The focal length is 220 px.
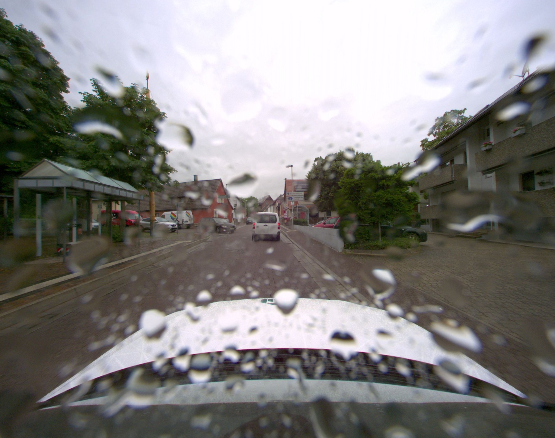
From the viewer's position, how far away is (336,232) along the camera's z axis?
29.4 ft

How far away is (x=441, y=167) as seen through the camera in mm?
21006

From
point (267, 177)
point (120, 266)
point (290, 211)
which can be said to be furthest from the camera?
point (290, 211)

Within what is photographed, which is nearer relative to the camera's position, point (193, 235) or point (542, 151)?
point (542, 151)

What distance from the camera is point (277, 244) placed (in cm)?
1261

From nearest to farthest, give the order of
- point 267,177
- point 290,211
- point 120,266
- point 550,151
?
point 120,266 < point 550,151 < point 267,177 < point 290,211

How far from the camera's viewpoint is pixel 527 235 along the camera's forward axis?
1197cm

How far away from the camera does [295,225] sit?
810 inches

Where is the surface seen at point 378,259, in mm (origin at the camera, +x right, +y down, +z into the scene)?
(3257, 1300, 7148)

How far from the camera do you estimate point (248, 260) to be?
7405mm

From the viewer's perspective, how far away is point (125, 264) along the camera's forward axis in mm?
6410

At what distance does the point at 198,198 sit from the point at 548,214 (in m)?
36.2

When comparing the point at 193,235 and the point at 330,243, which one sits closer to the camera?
the point at 330,243

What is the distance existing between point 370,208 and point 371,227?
103 cm

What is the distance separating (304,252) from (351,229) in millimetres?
2096

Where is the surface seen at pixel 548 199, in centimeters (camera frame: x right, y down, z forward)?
(1101, -78, 902)

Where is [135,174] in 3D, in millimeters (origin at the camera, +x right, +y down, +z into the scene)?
(-7320, -2257, 11190)

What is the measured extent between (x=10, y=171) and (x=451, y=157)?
3346 centimetres

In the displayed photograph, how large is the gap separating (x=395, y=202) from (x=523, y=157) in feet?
25.9

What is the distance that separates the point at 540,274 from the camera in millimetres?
5036

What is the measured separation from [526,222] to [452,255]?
880 centimetres

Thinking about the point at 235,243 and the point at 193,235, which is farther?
the point at 193,235

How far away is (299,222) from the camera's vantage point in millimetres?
22293
